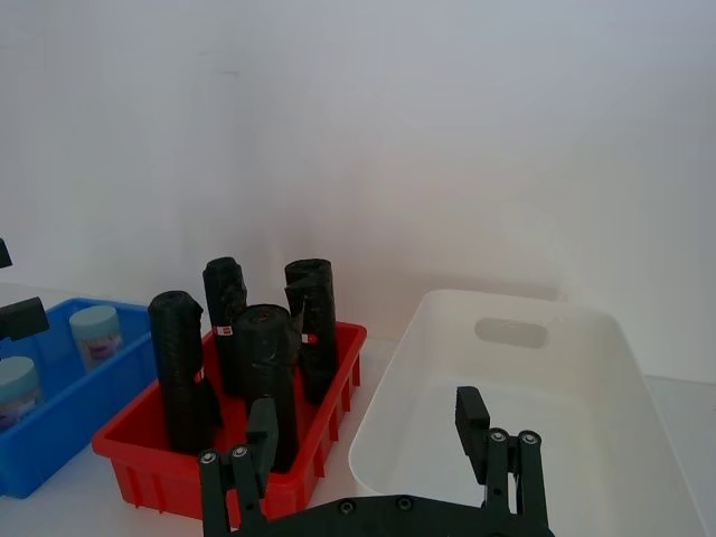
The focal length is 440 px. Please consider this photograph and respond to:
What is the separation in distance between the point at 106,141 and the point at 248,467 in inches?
25.50

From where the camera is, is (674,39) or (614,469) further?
(674,39)

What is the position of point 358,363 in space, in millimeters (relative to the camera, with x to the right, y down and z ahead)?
(3, 108, 509)

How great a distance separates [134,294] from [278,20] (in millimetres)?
484

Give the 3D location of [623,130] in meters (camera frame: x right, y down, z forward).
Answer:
(0.278, -0.144, 0.454)

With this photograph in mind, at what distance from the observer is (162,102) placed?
1.935ft

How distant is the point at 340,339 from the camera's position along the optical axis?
1.691 feet

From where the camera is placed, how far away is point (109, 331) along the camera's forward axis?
0.52 meters

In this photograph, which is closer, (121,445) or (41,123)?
(121,445)

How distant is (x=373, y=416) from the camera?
1.051 feet

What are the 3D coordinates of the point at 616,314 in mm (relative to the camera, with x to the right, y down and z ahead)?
(312, 55, 523)

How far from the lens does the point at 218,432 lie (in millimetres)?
451

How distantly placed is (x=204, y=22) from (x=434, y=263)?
0.41m

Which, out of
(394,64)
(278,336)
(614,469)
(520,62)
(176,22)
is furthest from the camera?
(176,22)

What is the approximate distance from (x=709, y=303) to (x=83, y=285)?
0.91 metres

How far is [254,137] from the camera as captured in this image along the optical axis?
1.876ft

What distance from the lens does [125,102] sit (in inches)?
23.80

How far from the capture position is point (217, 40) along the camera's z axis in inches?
21.27

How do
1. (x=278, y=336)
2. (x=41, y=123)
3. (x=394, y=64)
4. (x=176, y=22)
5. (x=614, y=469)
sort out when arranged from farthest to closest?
(x=41, y=123)
(x=176, y=22)
(x=394, y=64)
(x=614, y=469)
(x=278, y=336)

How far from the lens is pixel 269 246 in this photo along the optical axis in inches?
24.63

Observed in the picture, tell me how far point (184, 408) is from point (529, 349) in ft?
1.19

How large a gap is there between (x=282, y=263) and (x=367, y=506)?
53.2 centimetres

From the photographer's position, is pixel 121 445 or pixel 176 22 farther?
pixel 176 22
